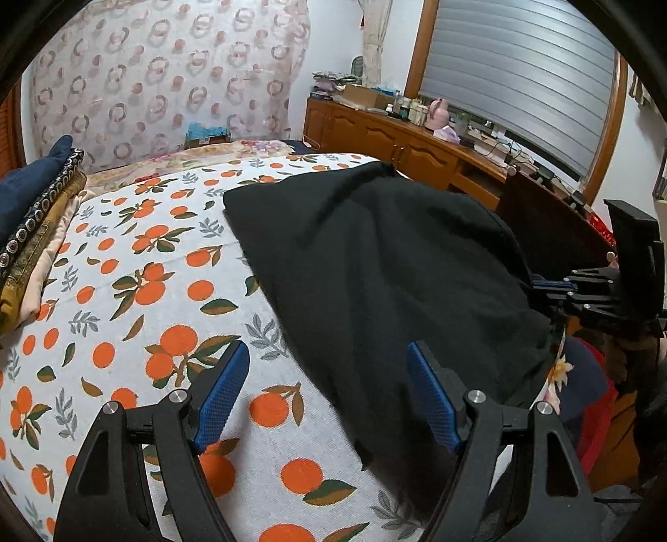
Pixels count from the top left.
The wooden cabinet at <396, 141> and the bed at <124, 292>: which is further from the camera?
The wooden cabinet.
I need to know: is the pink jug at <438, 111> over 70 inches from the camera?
No.
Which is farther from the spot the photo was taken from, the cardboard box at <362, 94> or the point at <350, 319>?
The cardboard box at <362, 94>.
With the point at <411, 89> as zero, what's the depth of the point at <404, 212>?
-47.1 inches.
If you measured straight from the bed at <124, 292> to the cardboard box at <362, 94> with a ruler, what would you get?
72.2 inches.
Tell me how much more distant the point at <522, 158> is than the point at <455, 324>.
32.7 inches.
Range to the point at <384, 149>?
54.6 inches.
